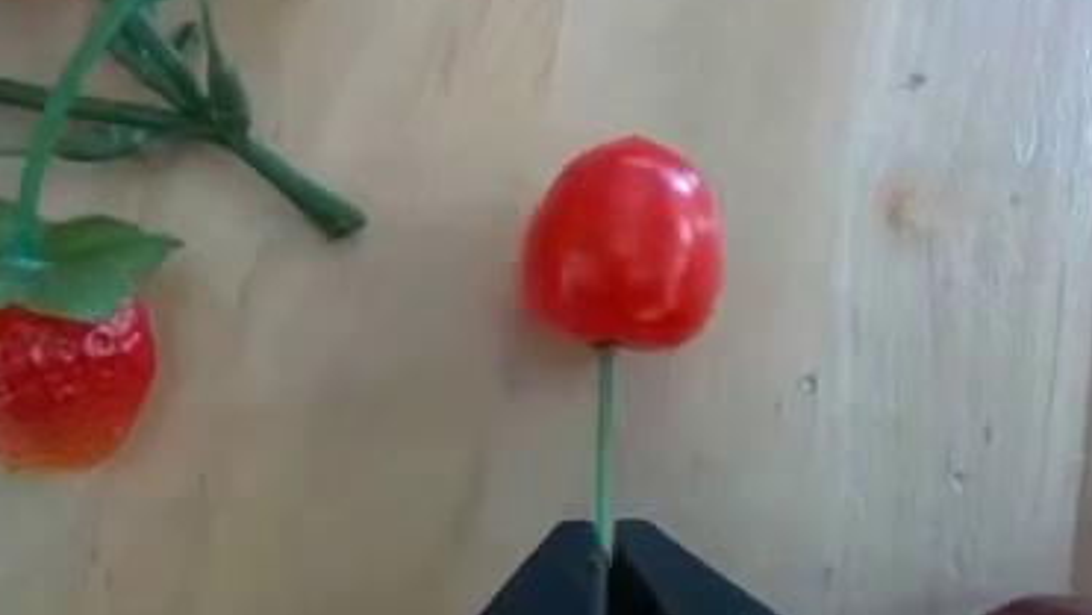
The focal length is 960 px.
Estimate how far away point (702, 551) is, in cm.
12.6
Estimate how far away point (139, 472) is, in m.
0.112
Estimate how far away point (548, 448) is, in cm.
12.3
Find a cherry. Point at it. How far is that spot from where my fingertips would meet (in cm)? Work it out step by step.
Where the fingertips would meet: at (627, 577), depth ≈ 10.9 cm
Cherry: at (622, 242), depth ≈ 10.9 cm
Ahead = object depth - fingertip depth = 10.9 - 10.9 = 0.0 cm
Right of the fingertips ≈ -0.1 cm
Down from the fingertips ≈ -3.8 cm
Straight-line distance = √(ahead² + right² + down²) = √(0.0² + (-0.1)² + (-3.8)²) = 3.8 cm
